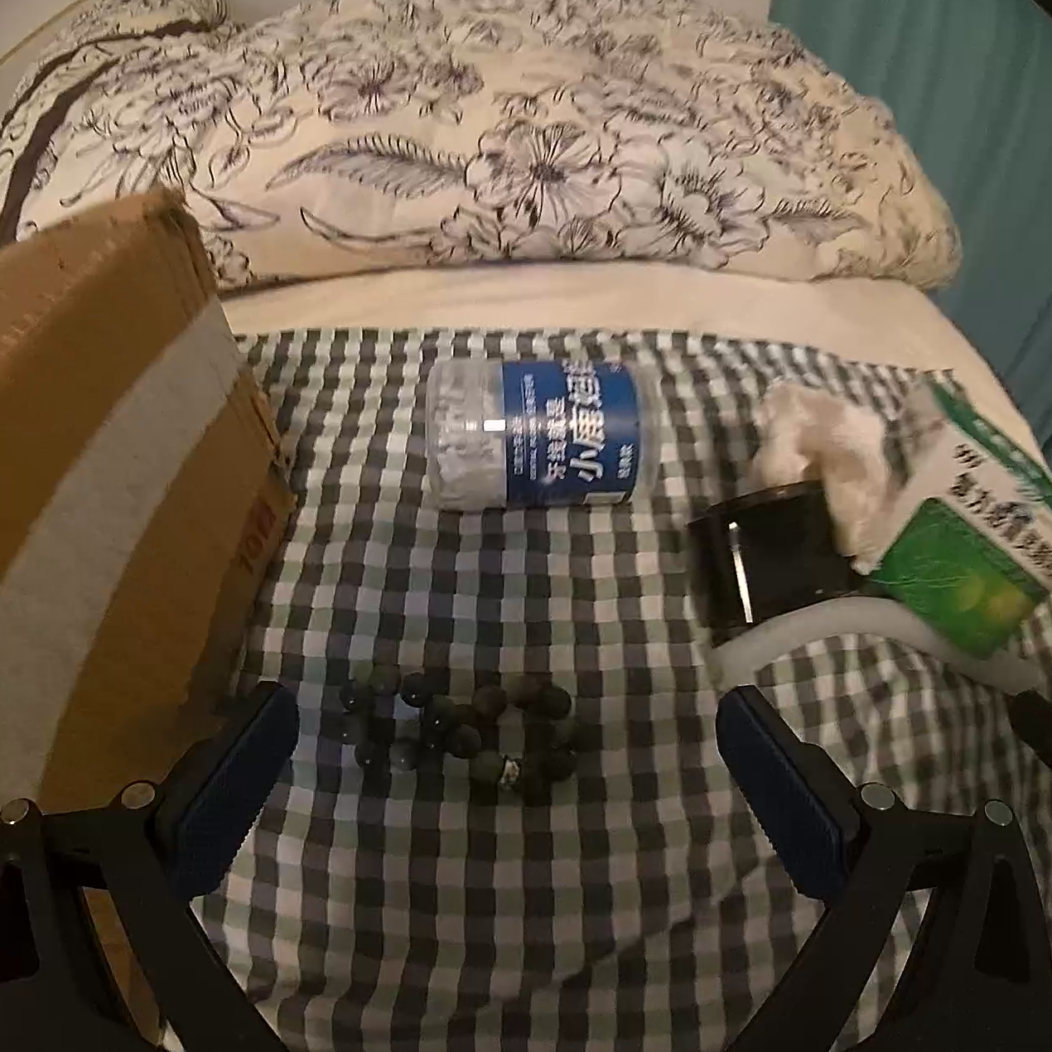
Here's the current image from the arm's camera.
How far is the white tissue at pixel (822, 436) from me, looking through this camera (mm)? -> That's 157 mm.
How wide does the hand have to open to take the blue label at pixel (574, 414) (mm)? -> Looks like 49 mm.
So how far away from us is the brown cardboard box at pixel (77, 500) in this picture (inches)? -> I'd say 3.4 in.
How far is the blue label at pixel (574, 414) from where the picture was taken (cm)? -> The camera is 18.1 cm from the blue label at pixel (574, 414).
